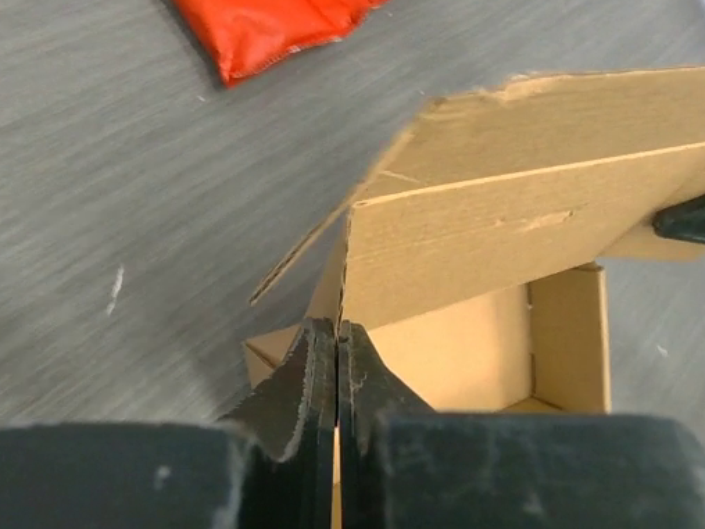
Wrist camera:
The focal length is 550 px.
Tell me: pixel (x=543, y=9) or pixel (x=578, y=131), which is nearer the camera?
pixel (x=578, y=131)

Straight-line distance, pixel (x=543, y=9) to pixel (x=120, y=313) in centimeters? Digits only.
40.9

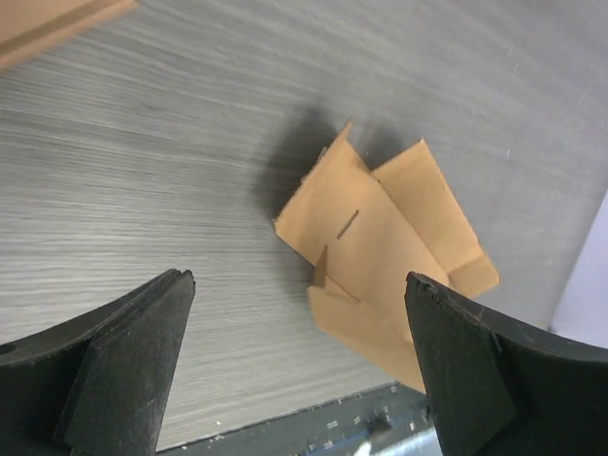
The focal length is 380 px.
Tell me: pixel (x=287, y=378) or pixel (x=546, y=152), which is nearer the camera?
pixel (x=287, y=378)

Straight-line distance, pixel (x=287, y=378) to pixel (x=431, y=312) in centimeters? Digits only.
25.5

